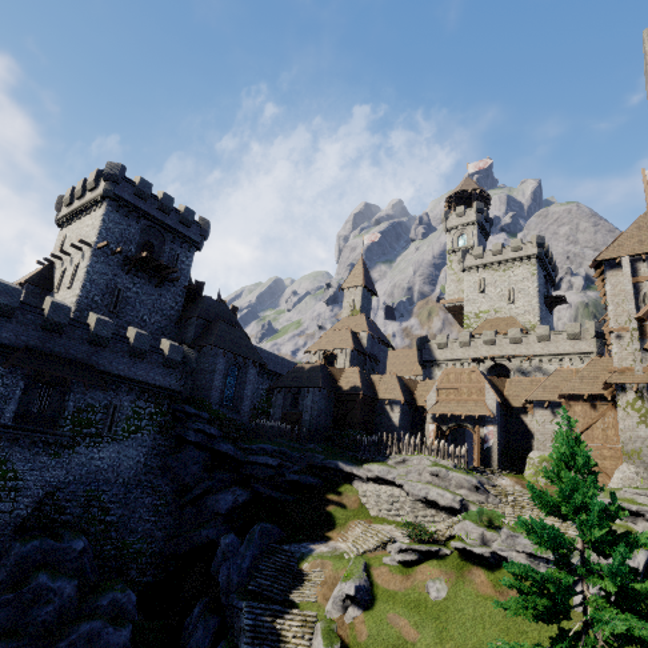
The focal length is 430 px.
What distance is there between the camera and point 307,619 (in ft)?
74.4

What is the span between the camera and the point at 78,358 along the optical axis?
2669cm

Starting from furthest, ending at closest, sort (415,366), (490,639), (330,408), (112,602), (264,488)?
(415,366) → (330,408) → (264,488) → (112,602) → (490,639)

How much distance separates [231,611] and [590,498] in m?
21.8

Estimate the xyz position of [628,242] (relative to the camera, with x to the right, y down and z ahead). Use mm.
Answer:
(21722, -5898, 32985)

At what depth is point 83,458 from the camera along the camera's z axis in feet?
87.6

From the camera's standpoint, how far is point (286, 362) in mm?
62773

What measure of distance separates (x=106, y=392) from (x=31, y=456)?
19.2 feet

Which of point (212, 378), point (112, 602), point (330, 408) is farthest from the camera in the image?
point (330, 408)

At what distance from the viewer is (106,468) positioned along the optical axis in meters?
27.8

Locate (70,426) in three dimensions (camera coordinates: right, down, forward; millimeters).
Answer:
(-16528, 6614, 26201)

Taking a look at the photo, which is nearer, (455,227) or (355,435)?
(355,435)

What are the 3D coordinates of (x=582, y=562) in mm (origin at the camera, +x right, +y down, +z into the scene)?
(7585, 7076, 13389)

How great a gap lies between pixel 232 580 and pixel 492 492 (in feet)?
63.3

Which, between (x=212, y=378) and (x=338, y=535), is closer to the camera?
(x=338, y=535)

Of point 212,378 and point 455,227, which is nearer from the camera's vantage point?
point 212,378

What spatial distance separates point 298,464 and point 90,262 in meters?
24.2

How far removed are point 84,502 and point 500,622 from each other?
2437 cm

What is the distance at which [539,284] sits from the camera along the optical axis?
201 ft

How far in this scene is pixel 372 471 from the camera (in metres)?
34.6

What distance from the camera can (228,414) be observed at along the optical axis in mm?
36945

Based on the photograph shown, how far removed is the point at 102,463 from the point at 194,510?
8071mm

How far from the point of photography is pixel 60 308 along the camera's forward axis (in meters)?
25.6
